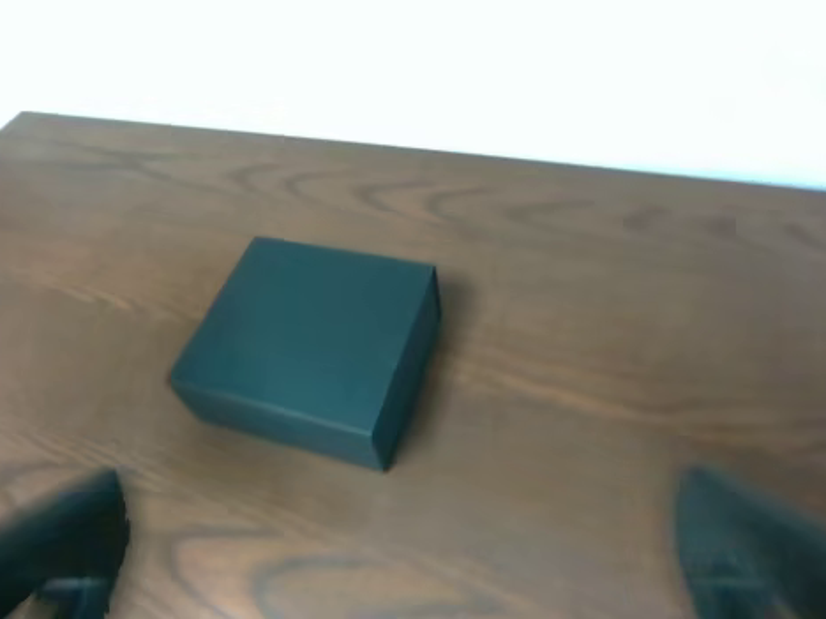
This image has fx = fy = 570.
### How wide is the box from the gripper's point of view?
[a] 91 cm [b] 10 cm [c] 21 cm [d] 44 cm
[c] 21 cm

